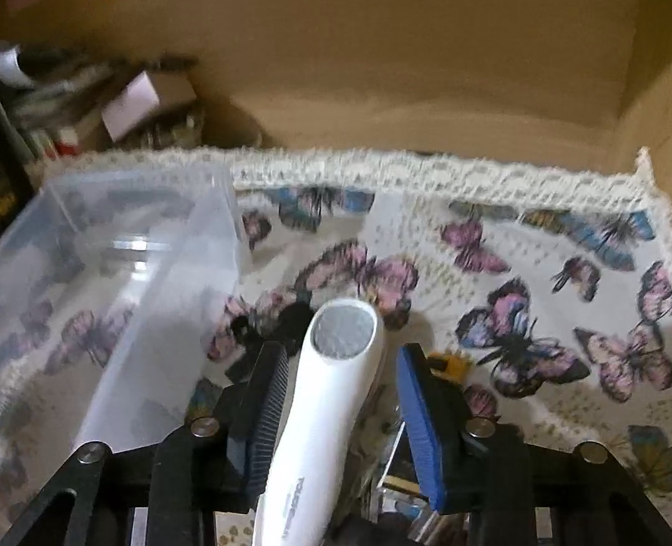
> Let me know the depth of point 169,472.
6.1cm
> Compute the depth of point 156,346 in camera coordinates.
15.7cm
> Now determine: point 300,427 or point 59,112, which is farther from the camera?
point 59,112
